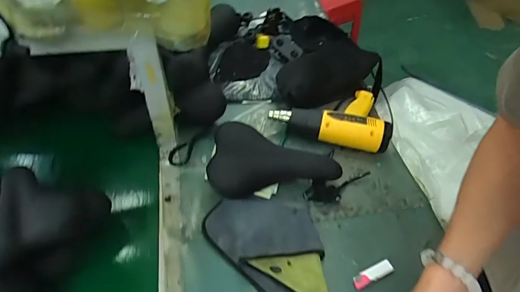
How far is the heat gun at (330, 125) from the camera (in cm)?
84.4
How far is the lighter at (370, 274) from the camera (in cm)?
62.8
